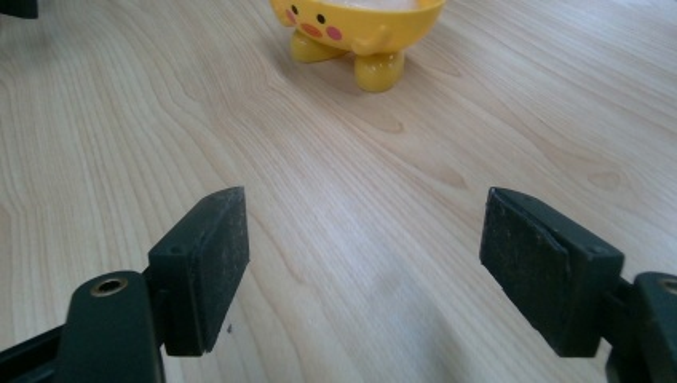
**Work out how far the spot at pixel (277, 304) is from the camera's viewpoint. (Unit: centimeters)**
15.0

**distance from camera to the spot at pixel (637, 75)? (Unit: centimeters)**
21.5

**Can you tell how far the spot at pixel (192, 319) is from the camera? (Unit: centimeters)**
6.9

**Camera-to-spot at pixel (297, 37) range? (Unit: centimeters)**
24.4

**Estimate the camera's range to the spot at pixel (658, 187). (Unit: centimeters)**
16.6

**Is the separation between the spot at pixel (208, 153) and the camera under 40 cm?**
yes

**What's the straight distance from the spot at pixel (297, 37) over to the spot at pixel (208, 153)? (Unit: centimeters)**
10.5

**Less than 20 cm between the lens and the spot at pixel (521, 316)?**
yes

